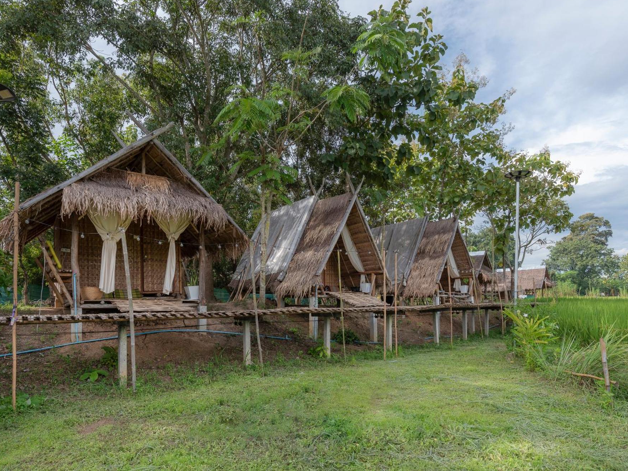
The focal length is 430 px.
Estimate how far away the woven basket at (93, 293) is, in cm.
734.0
